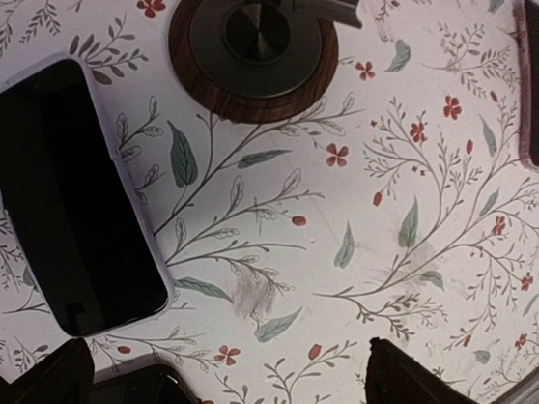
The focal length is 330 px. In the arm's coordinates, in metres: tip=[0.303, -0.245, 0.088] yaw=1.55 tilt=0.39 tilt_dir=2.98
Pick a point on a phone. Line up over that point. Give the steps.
Phone: at (91, 250)
Where the gripper would land: (219, 280)
Gap right in the image: about -0.067 m
Gap up in the image: about 0.020 m
Image right, in the arm's axes = (cos(yaw), sin(yaw)) = (cos(1.55), sin(1.55)) = (0.021, 1.000)
Image up, in the arm's axes = (-sin(yaw), cos(yaw)) = (-1.000, 0.021)
Move = gap right * image right + gap up * image up = -0.067 * (0.021, 1.000) + 0.020 * (-1.000, 0.021) = (-0.021, -0.067) m
New position = tip + move = (0.303, -0.245) + (-0.021, -0.067) = (0.282, -0.312) m
Distance to move = sqrt((-0.021)^2 + (-0.067)^2) = 0.070 m
Lined up already (within 0.02 m)? 0.070 >= 0.02, so no
